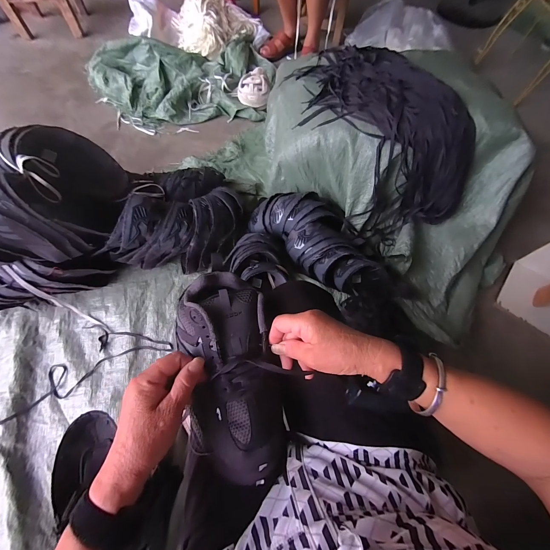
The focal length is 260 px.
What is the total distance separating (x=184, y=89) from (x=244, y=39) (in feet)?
1.850

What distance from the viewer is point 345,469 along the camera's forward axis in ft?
1.010

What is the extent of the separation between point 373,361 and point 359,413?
103 millimetres

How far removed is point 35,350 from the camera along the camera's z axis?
722mm

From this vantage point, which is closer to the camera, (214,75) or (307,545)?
(307,545)

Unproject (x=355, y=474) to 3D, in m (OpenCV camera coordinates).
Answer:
(0.094, 0.234, 0.302)

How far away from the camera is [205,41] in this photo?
4.367 feet

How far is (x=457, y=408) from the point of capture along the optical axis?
0.844ft

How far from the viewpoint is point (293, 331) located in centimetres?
30.1

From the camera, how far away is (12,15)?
1359 millimetres

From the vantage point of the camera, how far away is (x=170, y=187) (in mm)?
813

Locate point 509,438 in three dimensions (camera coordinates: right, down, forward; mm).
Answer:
(217, 151, 239)

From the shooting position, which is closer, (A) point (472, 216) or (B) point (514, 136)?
(B) point (514, 136)

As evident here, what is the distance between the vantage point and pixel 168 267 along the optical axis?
0.845m

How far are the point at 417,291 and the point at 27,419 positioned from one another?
1.149 metres

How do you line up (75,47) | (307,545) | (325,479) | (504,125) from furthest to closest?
(75,47) > (504,125) > (325,479) > (307,545)

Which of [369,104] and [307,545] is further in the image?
[369,104]

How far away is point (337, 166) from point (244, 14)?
1.404 m

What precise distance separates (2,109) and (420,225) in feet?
6.175

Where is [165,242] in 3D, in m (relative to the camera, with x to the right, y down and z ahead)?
(-0.308, -0.093, 0.726)

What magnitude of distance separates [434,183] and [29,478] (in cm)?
126.9

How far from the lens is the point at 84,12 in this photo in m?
1.588

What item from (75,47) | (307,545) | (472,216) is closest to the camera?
(307,545)
